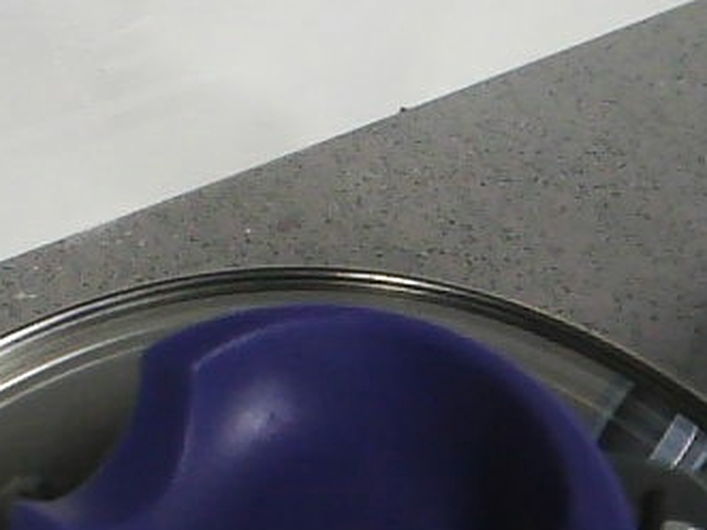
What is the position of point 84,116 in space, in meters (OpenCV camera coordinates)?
(-0.101, -0.056, 0.393)

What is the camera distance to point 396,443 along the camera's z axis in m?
0.113

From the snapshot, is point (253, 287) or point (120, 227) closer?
point (253, 287)

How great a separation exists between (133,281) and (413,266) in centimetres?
11.0

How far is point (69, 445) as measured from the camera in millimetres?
174

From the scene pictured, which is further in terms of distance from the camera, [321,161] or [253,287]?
[321,161]

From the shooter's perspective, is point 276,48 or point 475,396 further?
point 276,48

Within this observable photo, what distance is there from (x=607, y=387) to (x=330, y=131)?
1.035 ft

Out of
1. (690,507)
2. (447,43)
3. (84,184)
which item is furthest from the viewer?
(447,43)

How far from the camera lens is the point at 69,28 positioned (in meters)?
0.366

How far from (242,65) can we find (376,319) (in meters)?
0.326

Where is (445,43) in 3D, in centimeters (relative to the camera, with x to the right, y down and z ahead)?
(4.3, -10.5, 50.1)

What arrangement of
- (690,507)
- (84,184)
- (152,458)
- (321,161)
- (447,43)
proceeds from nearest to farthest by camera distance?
1. (152,458)
2. (690,507)
3. (84,184)
4. (321,161)
5. (447,43)

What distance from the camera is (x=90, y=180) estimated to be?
41.4 centimetres

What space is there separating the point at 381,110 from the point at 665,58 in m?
0.159

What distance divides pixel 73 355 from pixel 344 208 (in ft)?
0.872

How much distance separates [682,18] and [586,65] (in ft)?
0.265

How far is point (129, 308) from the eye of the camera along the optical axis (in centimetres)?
19.2

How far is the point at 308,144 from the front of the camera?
0.482m

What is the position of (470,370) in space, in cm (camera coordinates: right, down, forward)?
(1.3, 1.1, 11.4)

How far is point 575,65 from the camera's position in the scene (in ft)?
1.768

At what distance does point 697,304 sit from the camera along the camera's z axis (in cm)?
41.9

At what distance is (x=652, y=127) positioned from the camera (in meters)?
0.506
